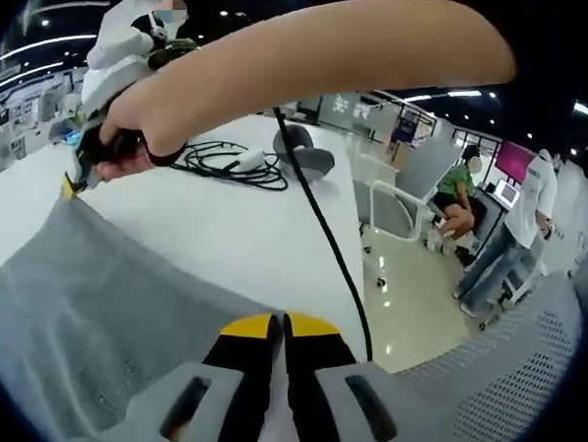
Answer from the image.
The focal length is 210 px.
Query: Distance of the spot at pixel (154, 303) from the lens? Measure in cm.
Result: 13.9 cm.
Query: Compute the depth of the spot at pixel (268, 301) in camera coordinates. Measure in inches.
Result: 7.1 in.
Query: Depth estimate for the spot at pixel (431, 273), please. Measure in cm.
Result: 162.6 cm.
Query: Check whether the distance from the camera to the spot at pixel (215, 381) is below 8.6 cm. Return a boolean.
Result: True
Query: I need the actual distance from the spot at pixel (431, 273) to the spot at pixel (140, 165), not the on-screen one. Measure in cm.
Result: 214.3 cm.
